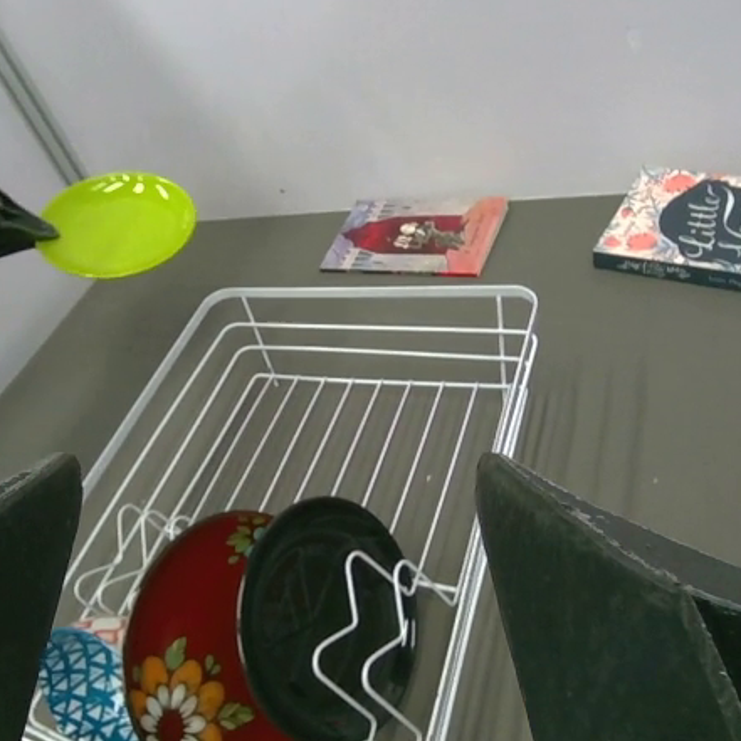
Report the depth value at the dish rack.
63.7 cm

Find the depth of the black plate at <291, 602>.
39.4 cm

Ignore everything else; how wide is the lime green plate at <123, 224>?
13.5 cm

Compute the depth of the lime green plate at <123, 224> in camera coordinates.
63.6 cm

